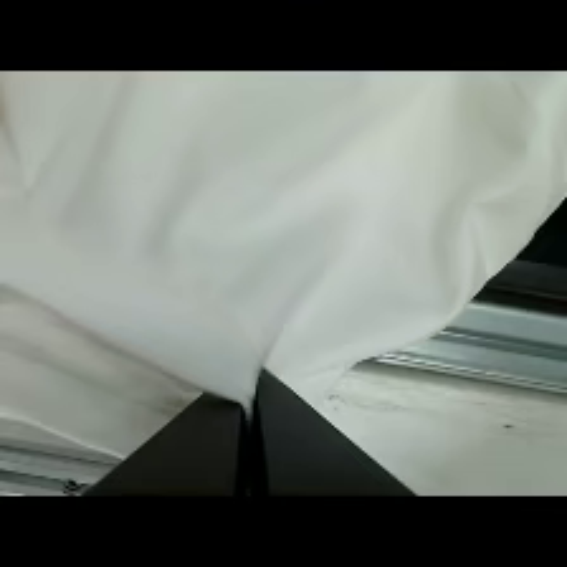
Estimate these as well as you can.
Input: At what distance from the camera does pixel (472, 310) appear in meters? No need to be exact. Leave out the unit.
Output: 0.31
Input: How distant is pixel (411, 360) from pixel (510, 315) in meters? No need to be exact. Leave out the unit.
Output: 0.06
Input: Can you tell how far pixel (510, 315) is from the camera in meters? No need to be exact. Leave out the unit.
Output: 0.31
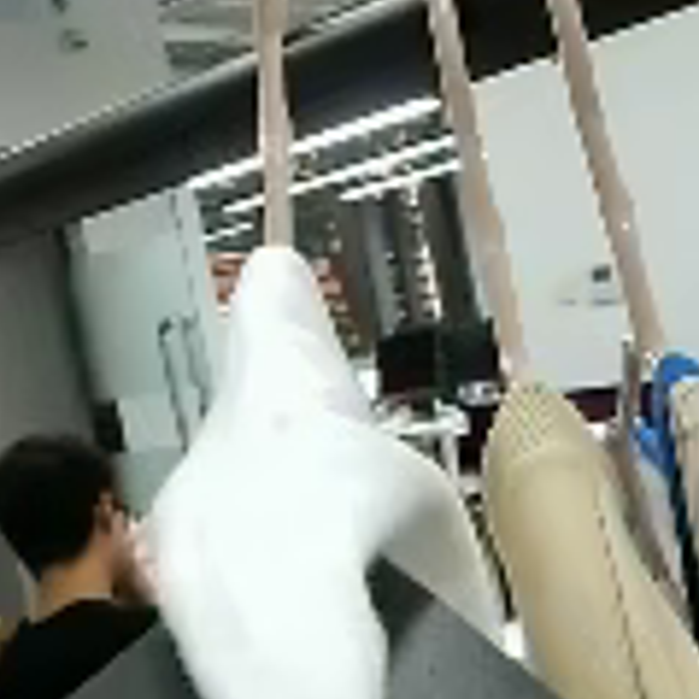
Input: At what distance from the camera does pixel (126, 79) appear in meters? No need to be exact. Leave out the unit.
Output: 6.46
Input: How distant is pixel (143, 38) from pixel (654, 220) in meters? No need to be exact. Leave out the unit.
Output: 2.77
Input: Can you tell how far pixel (496, 8) is from the camera in meters? No need to be exact. Leave out the unit.
Output: 0.34
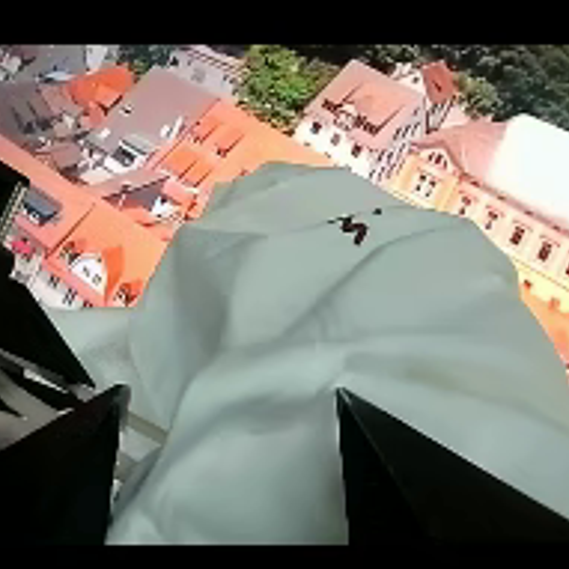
Input: At what distance from the camera does pixel (472, 126) appear in meters? No need to be exact. Leave out the unit.
Output: 0.48
Input: How distant is pixel (40, 150) from pixel (162, 198) in meters? No need to be exact. Leave out the unit.
Output: 0.11
Input: Can you tell how far pixel (162, 198) is from the camera in meters? No need to be exact. Leave out the unit.
Output: 0.50
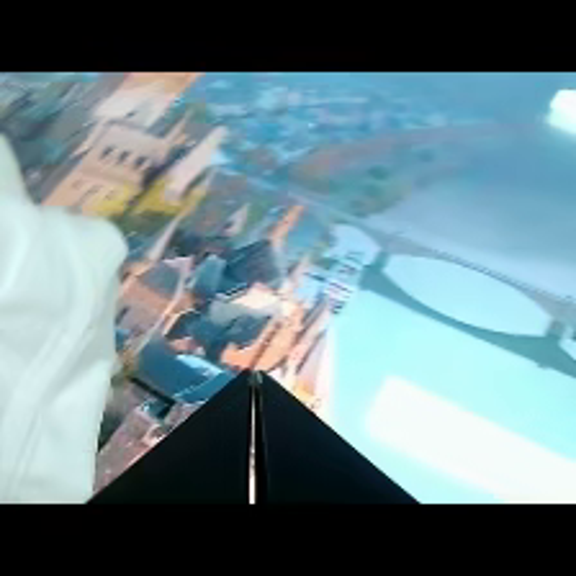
Input: At what distance from the camera does pixel (430, 153) appear in meters? No need to be exact. Leave out the unit.
Output: 0.62
Input: How distant is pixel (255, 235) from pixel (315, 150) in meters? No need to be exact. Leave out the unit.
Output: 0.13
Input: Can you tell how far pixel (163, 93) is from the camera in meters? No need to be exact. Leave out the unit.
Output: 0.72
